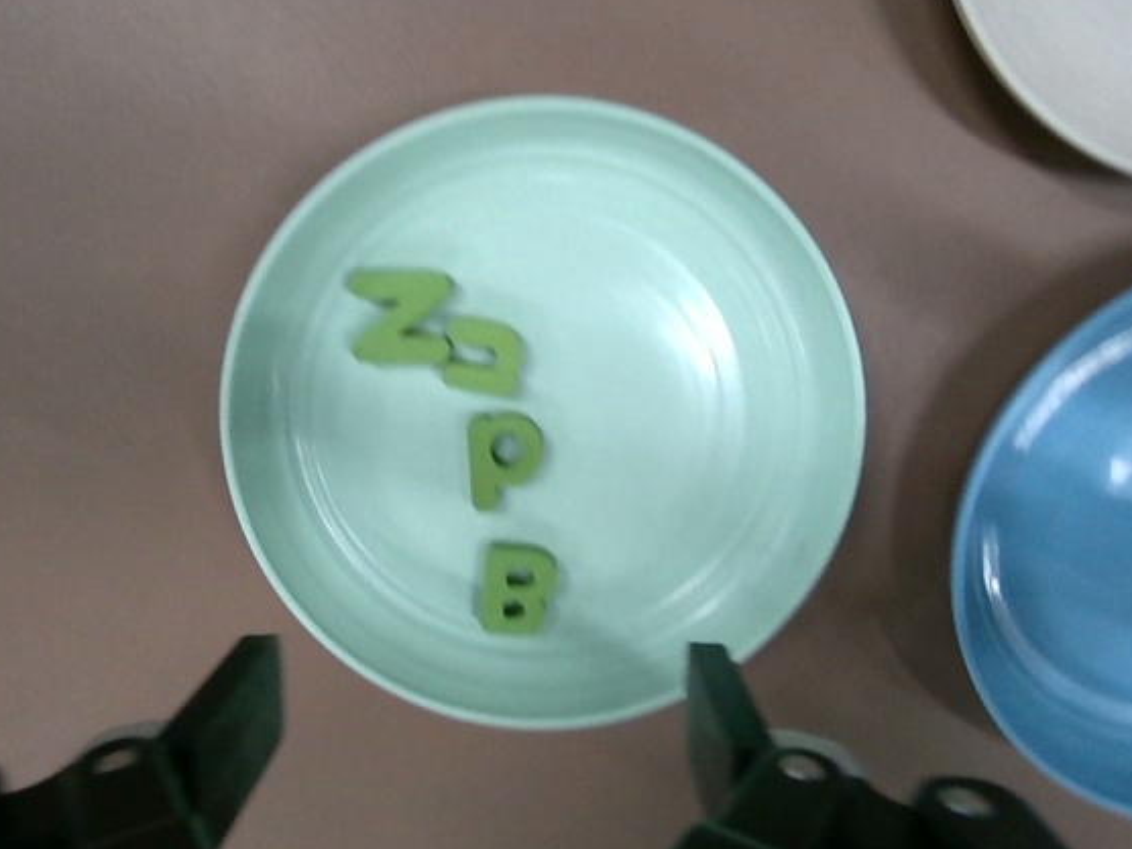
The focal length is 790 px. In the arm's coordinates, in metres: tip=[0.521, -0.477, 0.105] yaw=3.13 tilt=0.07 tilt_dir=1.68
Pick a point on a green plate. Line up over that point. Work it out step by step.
Green plate: at (693, 391)
Going straight down, the gripper lands at: (500, 525)
Error right in the picture ≈ 0.063 m
Error up in the picture ≈ 0.045 m
Picture right, in the arm's axes = (cos(yaw), sin(yaw)) = (cos(3.13), sin(3.13)) = (-1.000, 0.012)
Picture up, in the arm's axes = (-sin(yaw), cos(yaw)) = (-0.012, -1.000)
Move = error right * picture right + error up * picture up = 0.063 * (-1.000, 0.012) + 0.045 * (-0.012, -1.000) = (-0.064, -0.044) m
Goal = tip + move = (0.521, -0.477) + (-0.064, -0.044) = (0.457, -0.521) m
Distance to move = sqrt((-0.064)^2 + (-0.044)^2) = 0.078 m
Lined up already (within 0.02 m)? 0.078 >= 0.02, so no
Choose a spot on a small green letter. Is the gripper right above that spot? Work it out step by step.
Small green letter: at (520, 579)
Going straight down, the gripper lands at: (500, 525)
Error right in the picture ≈ 0.006 m
Error up in the picture ≈ -0.018 m
Picture right, in the arm's axes = (cos(yaw), sin(yaw)) = (cos(3.13), sin(3.13)) = (-1.000, 0.012)
Picture up, in the arm's axes = (-sin(yaw), cos(yaw)) = (-0.012, -1.000)
Move = error right * picture right + error up * picture up = 0.006 * (-1.000, 0.012) + (-0.018) * (-0.012, -1.000) = (-0.006, 0.018) m
Goal = tip + move = (0.521, -0.477) + (-0.006, 0.018) = (0.515, -0.459) m
Distance to move = sqrt((-0.006)^2 + 0.018^2) = 0.019 m
Lined up (within 0.02 m)? 0.019 < 0.02, so yes
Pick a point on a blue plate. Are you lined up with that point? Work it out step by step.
Blue plate: at (1067, 522)
Going straight down, the gripper lands at: (500, 525)
Error right in the picture ≈ 0.191 m
Error up in the picture ≈ -0.002 m
Picture right, in the arm's axes = (cos(yaw), sin(yaw)) = (cos(3.13), sin(3.13)) = (-1.000, 0.012)
Picture up, in the arm's axes = (-sin(yaw), cos(yaw)) = (-0.012, -1.000)
Move = error right * picture right + error up * picture up = 0.191 * (-1.000, 0.012) + (-0.002) * (-0.012, -1.000) = (-0.191, 0.004) m
Goal = tip + move = (0.521, -0.477) + (-0.191, 0.004) = (0.330, -0.473) m
Distance to move = sqrt((-0.191)^2 + 0.004^2) = 0.191 m
Lined up (within 0.02 m)? 0.191 >= 0.02, so no
